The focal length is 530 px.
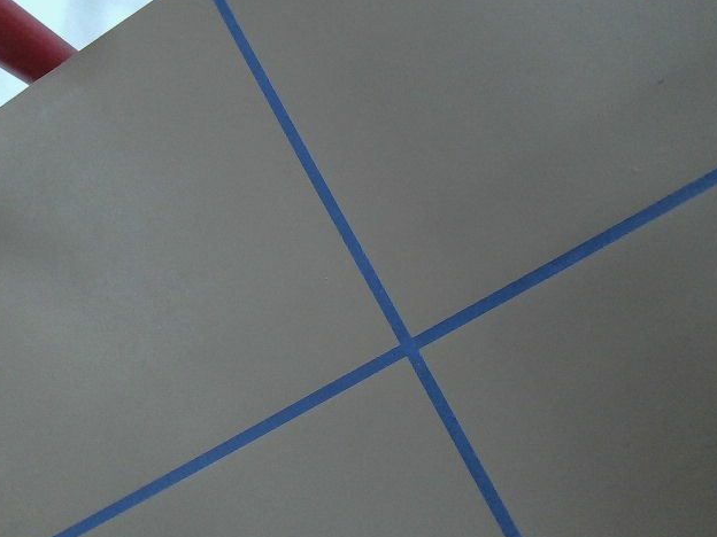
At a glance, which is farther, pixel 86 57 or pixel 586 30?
pixel 86 57

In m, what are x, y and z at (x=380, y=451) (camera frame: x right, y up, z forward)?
(0.017, -0.137, 0.398)

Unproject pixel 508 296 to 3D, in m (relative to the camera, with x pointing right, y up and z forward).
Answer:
(0.111, -0.021, 0.395)

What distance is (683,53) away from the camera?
1.294 feet

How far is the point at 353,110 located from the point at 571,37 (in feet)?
0.582

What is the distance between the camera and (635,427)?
0.365 m

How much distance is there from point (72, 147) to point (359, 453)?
37.8cm

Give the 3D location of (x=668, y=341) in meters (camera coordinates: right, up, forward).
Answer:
(0.214, -0.050, 0.369)

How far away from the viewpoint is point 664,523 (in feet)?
1.159

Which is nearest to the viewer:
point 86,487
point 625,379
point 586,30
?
point 625,379

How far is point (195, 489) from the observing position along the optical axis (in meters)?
0.424

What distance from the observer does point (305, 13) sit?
0.464 metres

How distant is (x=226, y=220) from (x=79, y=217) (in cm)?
14.5

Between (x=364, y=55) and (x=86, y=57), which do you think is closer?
(x=364, y=55)

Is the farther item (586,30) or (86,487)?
(86,487)

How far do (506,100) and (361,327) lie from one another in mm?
209

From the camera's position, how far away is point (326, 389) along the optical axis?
1.356 feet

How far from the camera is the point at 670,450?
0.359 metres

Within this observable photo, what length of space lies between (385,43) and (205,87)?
6.43 inches

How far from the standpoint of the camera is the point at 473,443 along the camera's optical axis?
0.386 m

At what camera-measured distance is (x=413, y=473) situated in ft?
1.283

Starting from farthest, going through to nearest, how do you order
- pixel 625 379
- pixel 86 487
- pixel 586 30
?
pixel 86 487 → pixel 586 30 → pixel 625 379

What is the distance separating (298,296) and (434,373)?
0.404ft
